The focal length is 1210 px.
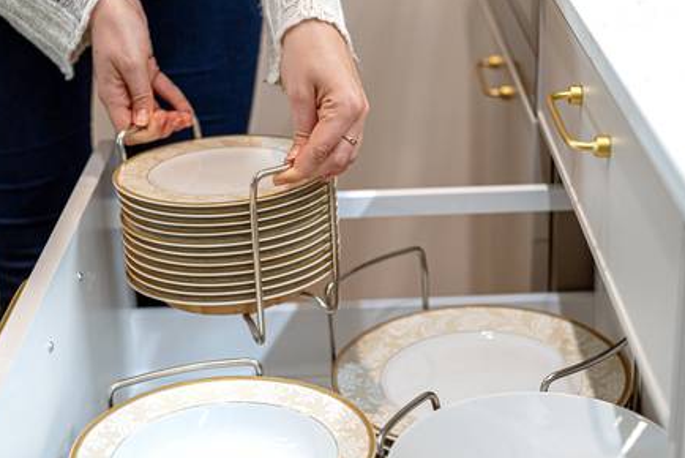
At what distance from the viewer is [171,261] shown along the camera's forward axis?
1.02 metres

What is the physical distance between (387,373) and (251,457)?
25 cm

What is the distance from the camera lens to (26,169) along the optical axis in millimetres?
1348

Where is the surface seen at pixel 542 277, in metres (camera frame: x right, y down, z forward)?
(0.24, 0.06, 1.47)

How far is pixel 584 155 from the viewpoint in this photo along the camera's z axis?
105 centimetres

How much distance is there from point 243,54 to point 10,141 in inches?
11.3

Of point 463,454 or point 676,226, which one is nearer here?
point 676,226

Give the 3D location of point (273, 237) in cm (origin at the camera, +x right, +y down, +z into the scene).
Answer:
(-6, 1, 102)

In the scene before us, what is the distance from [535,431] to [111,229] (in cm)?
50

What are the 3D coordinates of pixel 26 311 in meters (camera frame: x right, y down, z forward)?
(-0.23, 0.06, 0.89)

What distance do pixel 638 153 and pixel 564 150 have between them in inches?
14.7

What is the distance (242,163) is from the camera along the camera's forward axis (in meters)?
1.14

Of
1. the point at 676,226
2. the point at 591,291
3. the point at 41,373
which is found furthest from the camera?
the point at 591,291

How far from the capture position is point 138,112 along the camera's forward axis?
1141mm

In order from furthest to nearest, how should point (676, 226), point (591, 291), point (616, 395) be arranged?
1. point (591, 291)
2. point (616, 395)
3. point (676, 226)

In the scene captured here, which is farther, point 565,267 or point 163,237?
point 565,267

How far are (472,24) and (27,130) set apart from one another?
3.12 feet

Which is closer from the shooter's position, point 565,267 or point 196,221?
point 196,221

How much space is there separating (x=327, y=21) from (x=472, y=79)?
1118mm

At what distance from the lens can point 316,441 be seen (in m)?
0.94

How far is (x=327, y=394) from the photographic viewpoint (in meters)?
0.98

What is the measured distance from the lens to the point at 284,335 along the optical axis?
4.10 feet

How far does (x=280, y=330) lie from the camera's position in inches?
49.2
